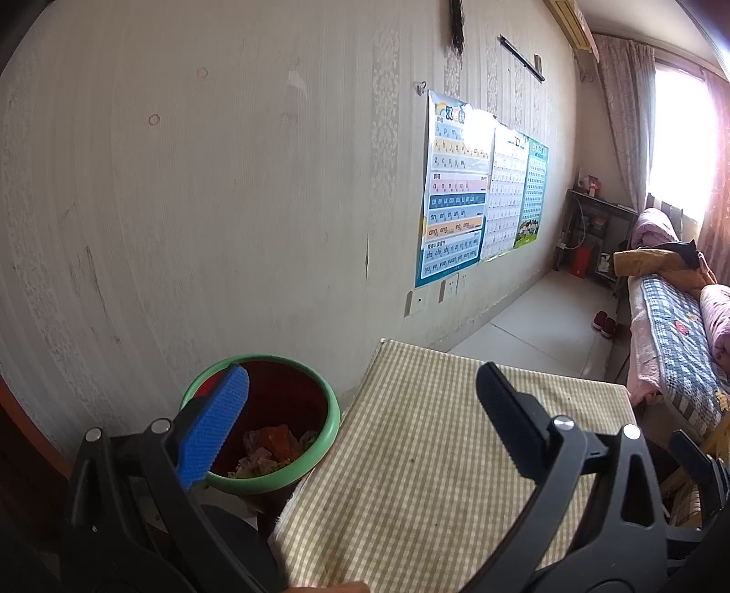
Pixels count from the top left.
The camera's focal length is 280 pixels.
farther object (point x=169, y=231 | point x=510, y=313): point x=510, y=313
point x=228, y=312 observed depth (inches): 20
camera-to-point x=390, y=75 distance (inches): 20
point x=169, y=231 to point x=390, y=75 straight line (inches): 22
3D distance between point x=510, y=313 and point x=389, y=431 (inches): 54
point x=399, y=418 z distance from camera (inches): 15
